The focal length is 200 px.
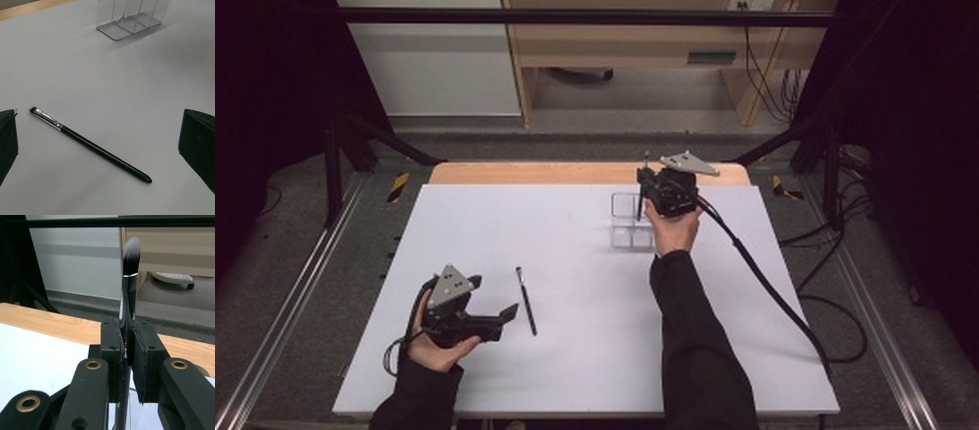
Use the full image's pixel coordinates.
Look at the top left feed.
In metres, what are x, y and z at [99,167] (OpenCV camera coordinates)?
(-0.009, 0.058, 0.190)

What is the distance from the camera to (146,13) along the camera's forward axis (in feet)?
1.134

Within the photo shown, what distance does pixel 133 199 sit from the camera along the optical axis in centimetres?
17.6

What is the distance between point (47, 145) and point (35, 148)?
1.3cm

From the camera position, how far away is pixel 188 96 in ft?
0.898

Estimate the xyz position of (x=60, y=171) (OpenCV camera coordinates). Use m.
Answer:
(-0.045, 0.061, 0.181)

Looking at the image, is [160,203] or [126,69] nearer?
[160,203]

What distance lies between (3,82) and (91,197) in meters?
0.186

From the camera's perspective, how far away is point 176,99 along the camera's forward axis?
0.874ft

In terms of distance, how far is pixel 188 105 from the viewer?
263 mm

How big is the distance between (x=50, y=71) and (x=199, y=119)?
22.7 centimetres

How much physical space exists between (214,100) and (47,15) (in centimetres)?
33.0

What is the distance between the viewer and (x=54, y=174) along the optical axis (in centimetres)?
17.8

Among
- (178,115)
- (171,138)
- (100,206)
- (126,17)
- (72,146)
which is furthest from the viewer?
(126,17)

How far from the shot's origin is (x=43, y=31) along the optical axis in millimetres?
340

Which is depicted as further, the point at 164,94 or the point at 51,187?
the point at 164,94

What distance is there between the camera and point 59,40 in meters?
0.326
